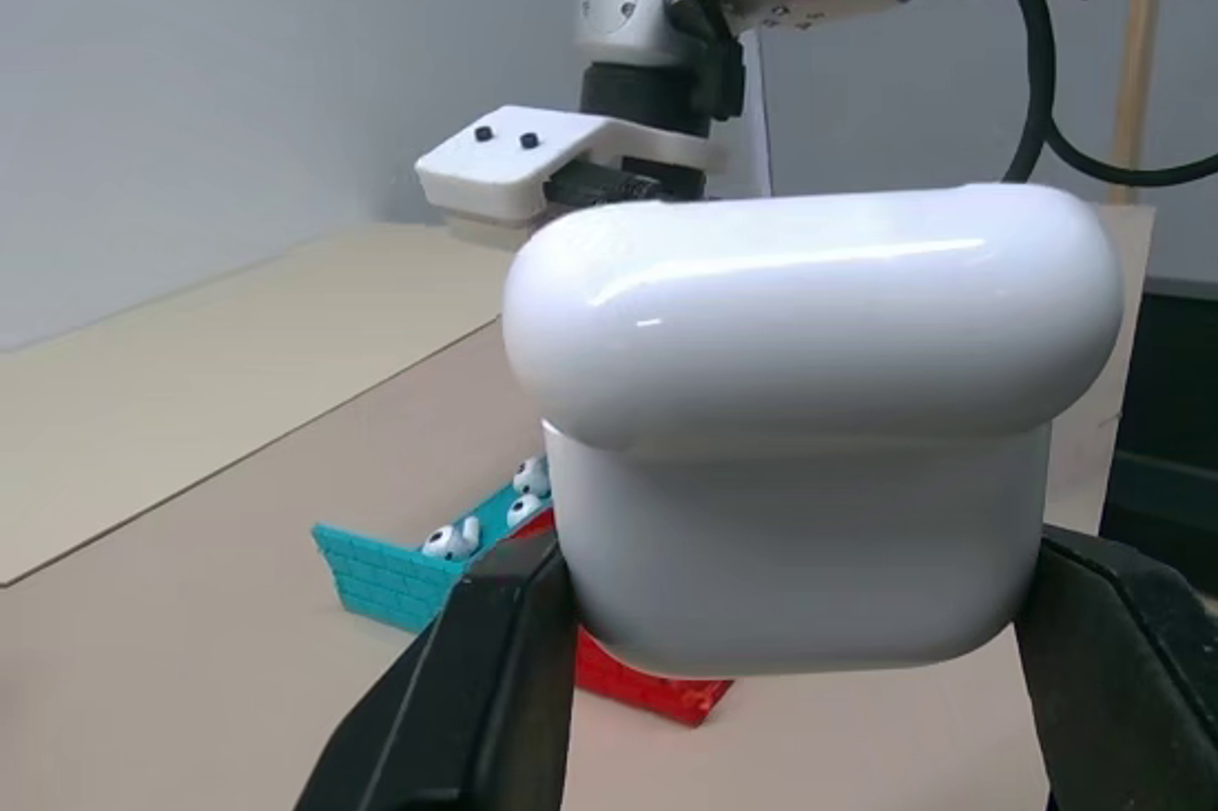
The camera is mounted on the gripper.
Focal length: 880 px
### Could you tell me the width of the white case at pixel (x=807, y=415)? A rough figure will do.
Around 46 millimetres across.

